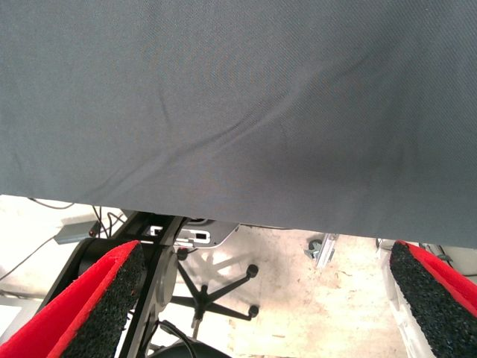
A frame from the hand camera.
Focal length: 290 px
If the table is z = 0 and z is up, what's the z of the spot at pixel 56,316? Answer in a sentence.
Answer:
It's 14.4 cm up.
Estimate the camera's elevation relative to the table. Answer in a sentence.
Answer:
It's 17.8 cm up.
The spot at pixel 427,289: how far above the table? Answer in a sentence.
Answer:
It's 12.5 cm up.
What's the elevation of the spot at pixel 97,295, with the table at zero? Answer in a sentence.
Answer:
Its height is 13.7 cm.
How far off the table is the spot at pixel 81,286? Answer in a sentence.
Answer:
It's 13.4 cm up.
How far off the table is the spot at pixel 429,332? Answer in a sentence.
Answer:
It's 13.2 cm up.
